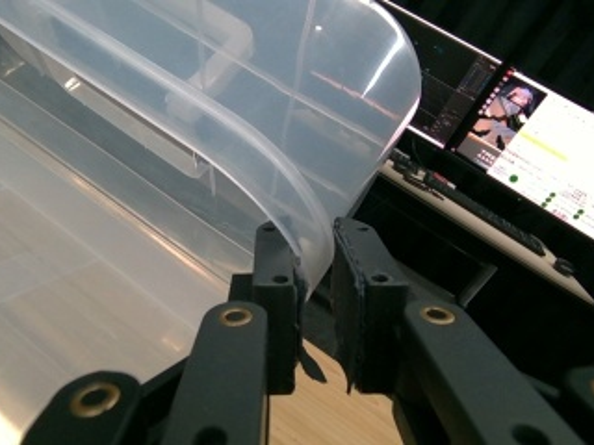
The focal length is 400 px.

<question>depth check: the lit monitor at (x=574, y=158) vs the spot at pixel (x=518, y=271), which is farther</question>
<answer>the lit monitor at (x=574, y=158)</answer>
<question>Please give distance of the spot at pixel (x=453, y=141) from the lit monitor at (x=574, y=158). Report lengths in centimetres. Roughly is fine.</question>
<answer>39 centimetres</answer>
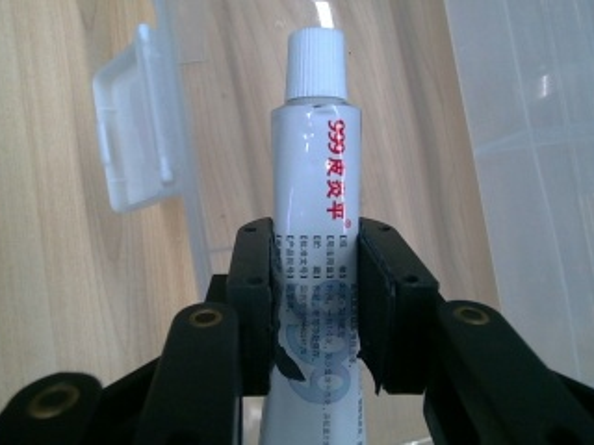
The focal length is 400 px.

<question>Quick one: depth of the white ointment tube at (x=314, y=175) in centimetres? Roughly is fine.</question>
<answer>9 centimetres</answer>
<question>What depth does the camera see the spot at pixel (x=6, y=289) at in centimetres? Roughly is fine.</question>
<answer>22 centimetres</answer>
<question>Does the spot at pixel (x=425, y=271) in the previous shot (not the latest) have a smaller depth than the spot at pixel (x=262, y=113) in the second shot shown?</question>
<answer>no</answer>
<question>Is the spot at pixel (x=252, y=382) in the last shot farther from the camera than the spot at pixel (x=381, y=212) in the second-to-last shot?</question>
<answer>no</answer>
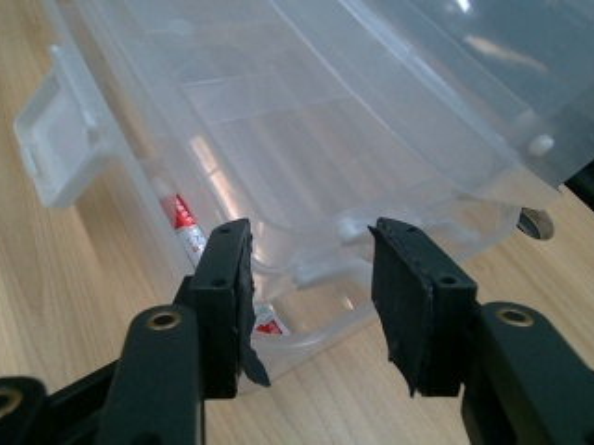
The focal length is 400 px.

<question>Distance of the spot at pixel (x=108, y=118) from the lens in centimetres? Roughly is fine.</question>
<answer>18 centimetres</answer>
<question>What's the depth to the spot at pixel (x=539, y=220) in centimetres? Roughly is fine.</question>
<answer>39 centimetres</answer>
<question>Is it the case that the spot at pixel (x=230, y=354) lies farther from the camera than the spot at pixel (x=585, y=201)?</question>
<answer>no</answer>
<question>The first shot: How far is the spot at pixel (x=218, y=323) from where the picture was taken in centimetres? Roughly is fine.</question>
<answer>7 centimetres</answer>
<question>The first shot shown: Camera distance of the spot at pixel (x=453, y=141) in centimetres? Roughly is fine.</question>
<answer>153 centimetres</answer>
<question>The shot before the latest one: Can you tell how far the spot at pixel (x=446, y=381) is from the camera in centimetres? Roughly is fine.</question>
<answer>7 centimetres</answer>
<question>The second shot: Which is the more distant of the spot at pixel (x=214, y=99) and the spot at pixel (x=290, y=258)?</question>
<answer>the spot at pixel (x=214, y=99)</answer>
